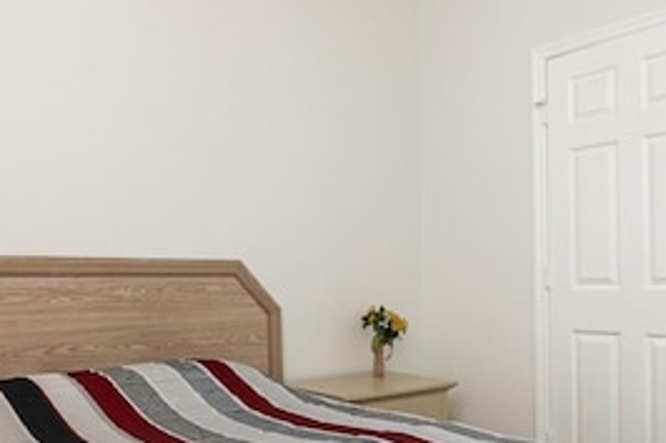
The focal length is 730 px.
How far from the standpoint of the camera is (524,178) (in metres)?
3.31

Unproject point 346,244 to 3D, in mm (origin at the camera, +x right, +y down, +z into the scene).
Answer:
(59, 113, 3409)

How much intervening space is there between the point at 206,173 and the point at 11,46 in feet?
2.74

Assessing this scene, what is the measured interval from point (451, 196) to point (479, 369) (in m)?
0.84

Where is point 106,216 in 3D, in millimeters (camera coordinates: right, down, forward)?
(-822, -12, 2637)

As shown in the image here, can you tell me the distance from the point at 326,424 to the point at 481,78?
6.64ft

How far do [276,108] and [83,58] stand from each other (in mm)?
861

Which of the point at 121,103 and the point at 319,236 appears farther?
the point at 319,236

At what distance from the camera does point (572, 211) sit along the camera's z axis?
3124 millimetres

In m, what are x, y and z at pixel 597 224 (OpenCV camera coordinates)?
(1.07, 0.02, 3.03)

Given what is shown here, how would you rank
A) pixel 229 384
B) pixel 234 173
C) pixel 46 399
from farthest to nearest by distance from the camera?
pixel 234 173 → pixel 229 384 → pixel 46 399

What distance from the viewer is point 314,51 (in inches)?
132

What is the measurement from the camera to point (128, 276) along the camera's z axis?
2612 mm

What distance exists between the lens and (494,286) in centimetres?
339

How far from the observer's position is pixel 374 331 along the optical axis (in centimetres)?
337

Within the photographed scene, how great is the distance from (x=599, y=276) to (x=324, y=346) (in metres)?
1.20

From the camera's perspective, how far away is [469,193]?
3.54 meters

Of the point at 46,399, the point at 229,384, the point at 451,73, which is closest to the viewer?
the point at 46,399

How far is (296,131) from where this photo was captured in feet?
10.7

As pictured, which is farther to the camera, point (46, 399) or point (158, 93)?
point (158, 93)

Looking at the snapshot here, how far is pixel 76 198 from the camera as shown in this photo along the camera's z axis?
2.56 metres

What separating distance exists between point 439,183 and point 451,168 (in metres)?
0.10

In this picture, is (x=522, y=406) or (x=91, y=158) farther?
(x=522, y=406)
